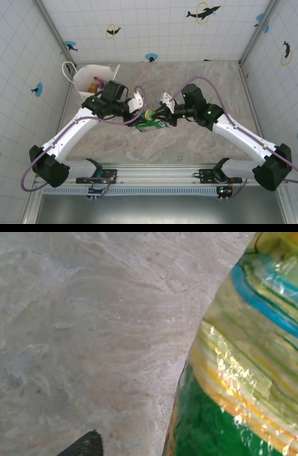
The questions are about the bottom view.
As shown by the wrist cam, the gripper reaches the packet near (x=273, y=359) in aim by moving up.
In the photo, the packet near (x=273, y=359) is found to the right of the gripper.
